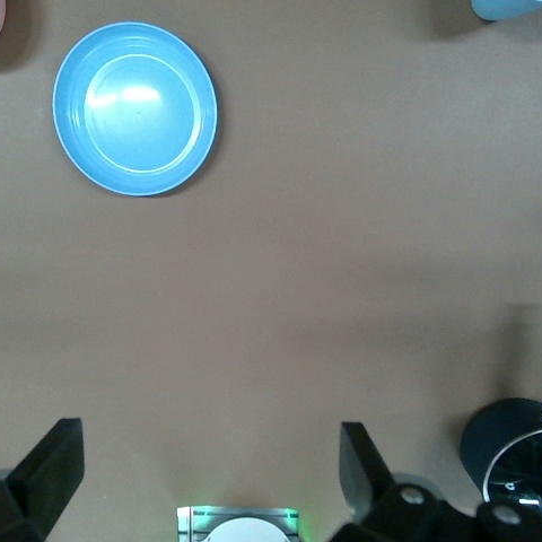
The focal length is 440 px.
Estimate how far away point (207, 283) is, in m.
0.605
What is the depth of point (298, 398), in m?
0.649
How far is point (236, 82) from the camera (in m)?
0.540
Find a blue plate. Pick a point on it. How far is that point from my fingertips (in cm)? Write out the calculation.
Where the fingertips would meet: pixel (215, 431), depth ≈ 16.4 cm
Blue plate: pixel (134, 101), depth ≈ 54.0 cm
Forward = object depth - fingertip depth = 54.0 - 16.4 = 37.6 cm
Right of the fingertips ≈ -12.5 cm
Down from the fingertips ≈ -27.3 cm
Total distance = sqrt(forward^2 + right^2 + down^2) = sqrt(37.6^2 + (-12.5)^2 + (-27.3)^2) = 48.1 cm
